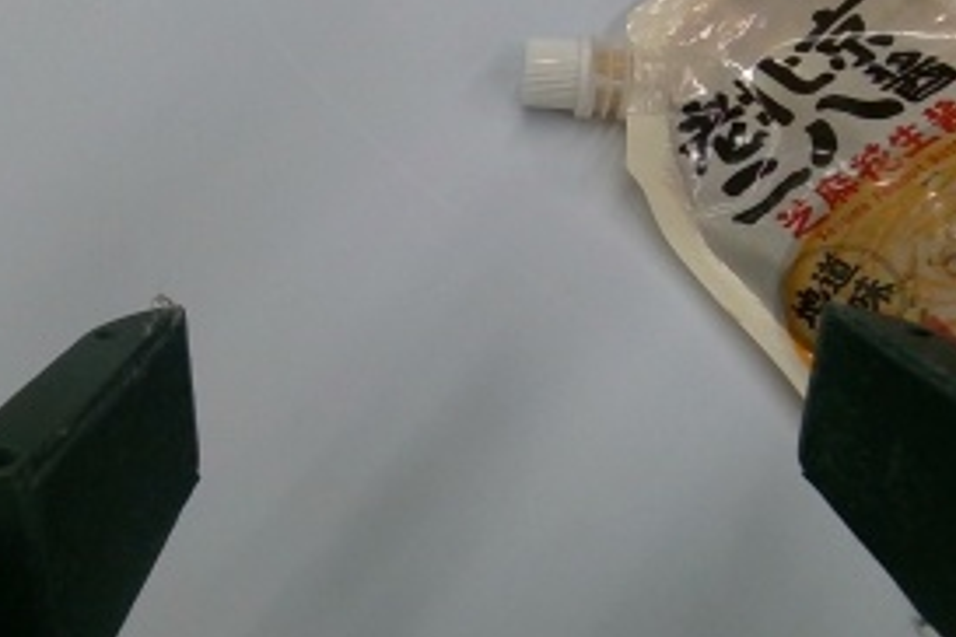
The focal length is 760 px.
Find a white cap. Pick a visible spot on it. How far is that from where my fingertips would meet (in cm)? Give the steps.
Where the fingertips would meet: at (482, 351), depth ~ 11.4 cm
White cap: at (558, 57), depth ~ 19.1 cm
Forward = object depth - fingertip depth = 19.1 - 11.4 = 7.7 cm
Right of the fingertips ~ 2.6 cm
Down from the fingertips ~ -6.9 cm
Straight-line distance = sqrt(forward**2 + right**2 + down**2) = sqrt(7.7**2 + 2.6**2 + (-6.9)**2) = 10.7 cm
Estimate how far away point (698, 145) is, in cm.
18.7
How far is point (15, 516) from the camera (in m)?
0.06
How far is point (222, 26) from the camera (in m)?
0.22
